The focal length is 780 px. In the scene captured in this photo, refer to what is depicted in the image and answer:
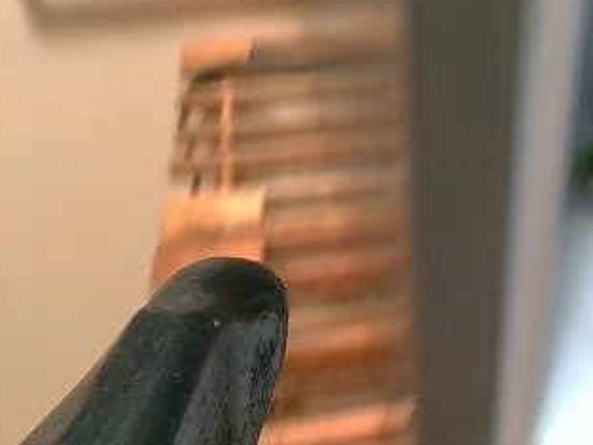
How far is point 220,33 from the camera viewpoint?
1.865ft

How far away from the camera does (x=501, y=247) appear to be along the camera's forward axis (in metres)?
0.156

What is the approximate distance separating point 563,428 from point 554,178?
0.340 feet

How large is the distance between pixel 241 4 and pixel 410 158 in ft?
1.455

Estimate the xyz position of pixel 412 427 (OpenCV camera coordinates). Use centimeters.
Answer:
(2.9, 5.2, 19.3)

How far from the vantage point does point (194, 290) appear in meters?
0.086

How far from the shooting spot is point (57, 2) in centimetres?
55.3

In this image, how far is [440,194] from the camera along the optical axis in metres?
0.148

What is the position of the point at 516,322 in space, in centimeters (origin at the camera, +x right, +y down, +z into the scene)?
(5.1, 2.4, 17.5)

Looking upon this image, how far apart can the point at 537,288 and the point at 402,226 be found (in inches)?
1.44

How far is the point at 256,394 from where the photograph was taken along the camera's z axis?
8.9 cm

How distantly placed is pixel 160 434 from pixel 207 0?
52.3cm

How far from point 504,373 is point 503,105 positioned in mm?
77

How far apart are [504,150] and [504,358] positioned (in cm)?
6.1

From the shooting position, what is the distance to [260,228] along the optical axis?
347mm

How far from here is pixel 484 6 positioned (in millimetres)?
126

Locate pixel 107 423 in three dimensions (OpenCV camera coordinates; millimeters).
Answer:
(-15, 16, 66)

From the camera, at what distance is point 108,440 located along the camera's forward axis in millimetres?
64
